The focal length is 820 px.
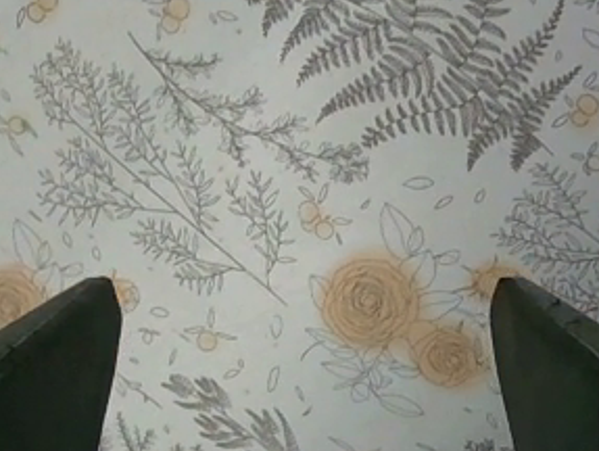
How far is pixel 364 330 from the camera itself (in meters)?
0.365

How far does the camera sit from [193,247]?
0.372 meters

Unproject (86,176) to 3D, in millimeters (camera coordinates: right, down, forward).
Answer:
(-97, -23, 374)

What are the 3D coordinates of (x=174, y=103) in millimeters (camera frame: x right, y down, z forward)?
(-55, -54, 361)

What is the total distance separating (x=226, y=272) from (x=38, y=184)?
9.7cm

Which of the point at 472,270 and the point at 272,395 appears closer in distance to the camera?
the point at 472,270

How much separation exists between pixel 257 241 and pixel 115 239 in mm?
67

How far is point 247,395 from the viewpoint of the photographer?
38.0 centimetres

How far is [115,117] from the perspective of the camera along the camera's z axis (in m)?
0.367

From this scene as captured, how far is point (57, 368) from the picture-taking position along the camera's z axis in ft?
0.381

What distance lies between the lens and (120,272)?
38.0cm

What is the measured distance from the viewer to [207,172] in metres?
0.364

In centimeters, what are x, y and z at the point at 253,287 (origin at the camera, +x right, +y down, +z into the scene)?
(-2.1, 2.7, 37.0)

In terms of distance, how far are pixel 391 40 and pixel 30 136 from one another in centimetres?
17.0

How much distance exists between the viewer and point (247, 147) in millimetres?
359

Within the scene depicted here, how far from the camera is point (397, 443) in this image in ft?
1.222

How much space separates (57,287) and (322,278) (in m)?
0.126

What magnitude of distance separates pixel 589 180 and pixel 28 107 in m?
0.250

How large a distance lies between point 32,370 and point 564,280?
28.2 centimetres
